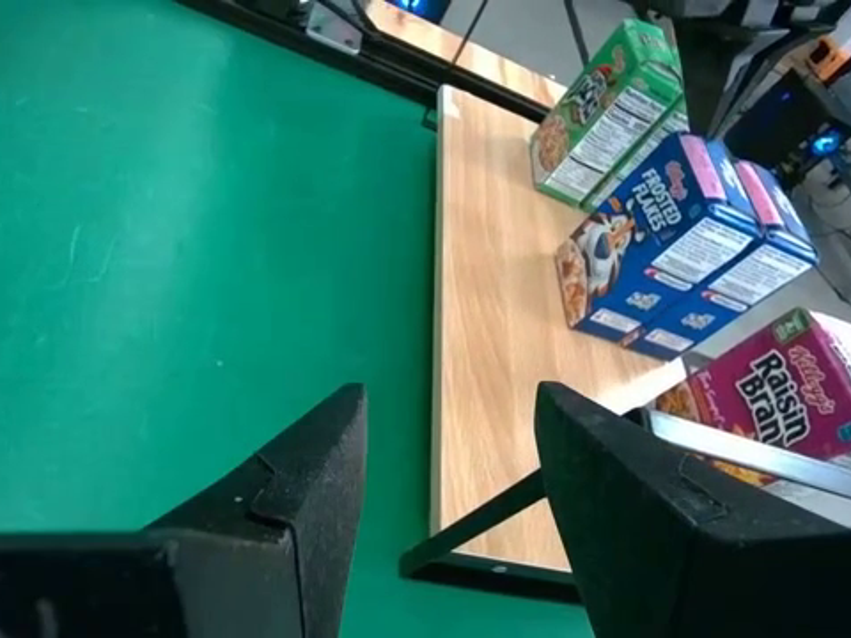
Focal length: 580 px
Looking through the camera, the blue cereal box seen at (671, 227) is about 31.8 cm away.
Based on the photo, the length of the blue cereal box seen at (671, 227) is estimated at 12.8 cm.
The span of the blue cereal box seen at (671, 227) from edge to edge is 7.8 cm.
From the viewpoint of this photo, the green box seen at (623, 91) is 39.1 cm away.
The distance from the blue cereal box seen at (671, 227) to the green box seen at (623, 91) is 12.8 cm.
